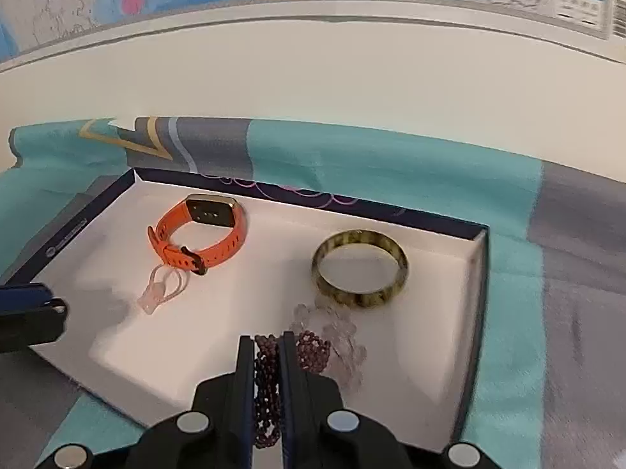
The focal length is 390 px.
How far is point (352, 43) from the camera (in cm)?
26.9
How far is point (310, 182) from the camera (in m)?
0.342
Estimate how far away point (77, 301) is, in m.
0.263
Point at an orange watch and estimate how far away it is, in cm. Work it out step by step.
Pixel: (222, 211)
Edges: (162, 262), (239, 204)
Span in the image = √((239 − 162)² + (262 − 204)²) = 96 px
Actual span ≈ 6.9 cm
Distance from the camera = focal length × actual span / span in the image = 390 × 6.9 / 96 = 28.0 cm
